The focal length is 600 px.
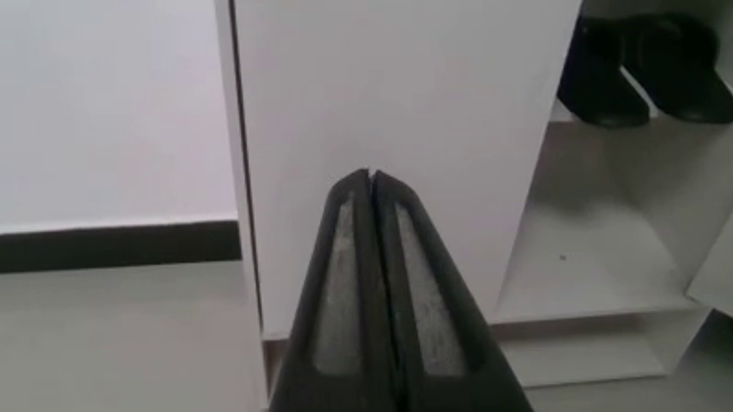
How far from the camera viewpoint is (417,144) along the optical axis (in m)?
0.529

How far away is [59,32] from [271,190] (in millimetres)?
375

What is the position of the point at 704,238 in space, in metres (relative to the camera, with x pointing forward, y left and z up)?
(0.739, -0.399, -0.039)

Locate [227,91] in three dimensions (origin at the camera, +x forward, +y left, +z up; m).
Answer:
(0.456, 0.109, 0.089)

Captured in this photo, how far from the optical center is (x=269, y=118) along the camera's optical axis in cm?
48.5

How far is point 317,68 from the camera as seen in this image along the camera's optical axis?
46.7 cm

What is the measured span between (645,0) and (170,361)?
76.9 cm

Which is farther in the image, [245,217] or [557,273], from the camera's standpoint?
[557,273]

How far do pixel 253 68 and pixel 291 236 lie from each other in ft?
0.566

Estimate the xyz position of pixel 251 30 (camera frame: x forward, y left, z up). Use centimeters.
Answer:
(43.8, 8.6, 12.9)

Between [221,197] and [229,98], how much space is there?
0.409 meters

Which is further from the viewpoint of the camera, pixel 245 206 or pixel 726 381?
pixel 726 381

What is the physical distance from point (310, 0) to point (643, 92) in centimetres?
40.7

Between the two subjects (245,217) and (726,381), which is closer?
(245,217)

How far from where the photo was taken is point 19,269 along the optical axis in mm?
846

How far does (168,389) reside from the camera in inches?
29.66

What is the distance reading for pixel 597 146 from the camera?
93.2 centimetres

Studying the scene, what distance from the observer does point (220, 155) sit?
2.662 feet

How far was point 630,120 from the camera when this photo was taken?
1.992 ft

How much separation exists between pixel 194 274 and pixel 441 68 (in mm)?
554

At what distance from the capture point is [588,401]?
32.03 inches
